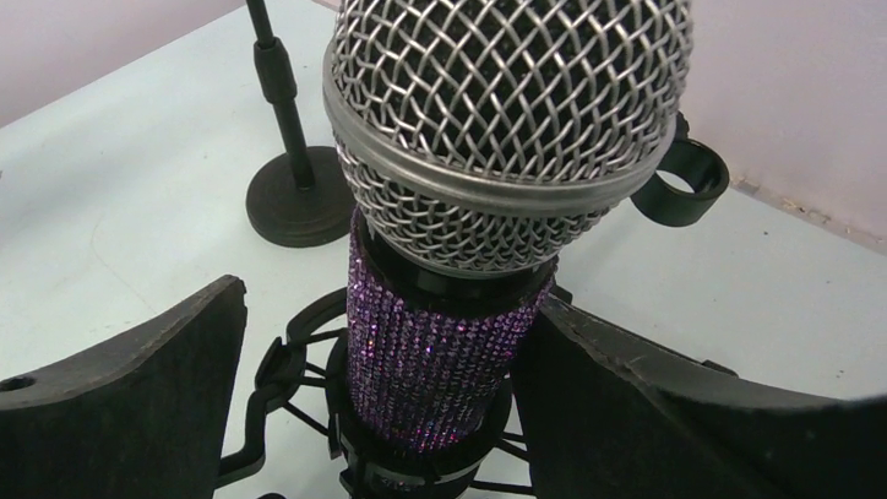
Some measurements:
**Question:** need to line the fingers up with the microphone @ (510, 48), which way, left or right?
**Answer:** right

